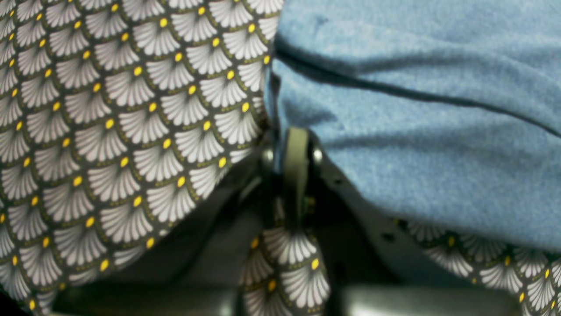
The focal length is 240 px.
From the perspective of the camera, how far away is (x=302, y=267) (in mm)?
145

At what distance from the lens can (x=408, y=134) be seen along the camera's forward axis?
5.62 inches

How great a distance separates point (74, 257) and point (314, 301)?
0.14m

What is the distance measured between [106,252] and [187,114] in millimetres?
97

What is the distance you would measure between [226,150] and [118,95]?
0.08 metres

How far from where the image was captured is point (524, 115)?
147 mm

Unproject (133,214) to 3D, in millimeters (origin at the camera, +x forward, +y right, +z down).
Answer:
(147, -94, 33)

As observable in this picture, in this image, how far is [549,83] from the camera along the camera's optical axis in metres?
0.15

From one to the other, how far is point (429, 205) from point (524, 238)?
0.06m

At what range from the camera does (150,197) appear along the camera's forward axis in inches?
5.87

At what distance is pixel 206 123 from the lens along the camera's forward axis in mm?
159

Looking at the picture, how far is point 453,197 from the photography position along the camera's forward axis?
137 millimetres

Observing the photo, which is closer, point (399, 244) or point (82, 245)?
point (399, 244)

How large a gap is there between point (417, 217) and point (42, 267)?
222mm

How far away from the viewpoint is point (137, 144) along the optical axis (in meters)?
0.15

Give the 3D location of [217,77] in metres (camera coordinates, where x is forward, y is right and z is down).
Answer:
(0.166, -0.047, -0.058)

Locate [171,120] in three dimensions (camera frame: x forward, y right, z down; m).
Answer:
(0.159, -0.076, -0.027)

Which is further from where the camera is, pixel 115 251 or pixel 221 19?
pixel 221 19

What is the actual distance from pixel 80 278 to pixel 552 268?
0.945 feet

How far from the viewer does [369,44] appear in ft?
0.50

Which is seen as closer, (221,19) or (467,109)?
(467,109)
